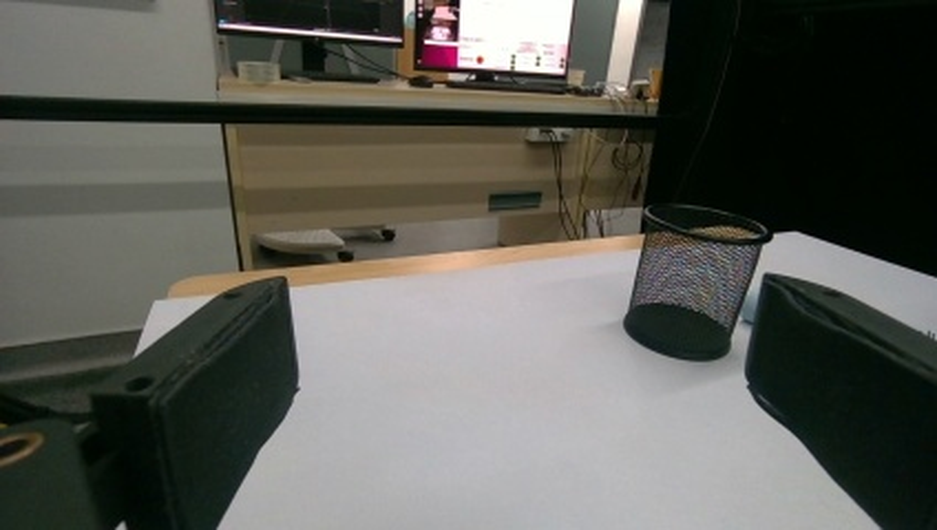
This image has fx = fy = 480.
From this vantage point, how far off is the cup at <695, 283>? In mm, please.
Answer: The estimated depth of the cup at <695, 283> from the camera is 340 mm.
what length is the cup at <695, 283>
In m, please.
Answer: End to end, the cup at <695, 283> spans about 0.125 m.
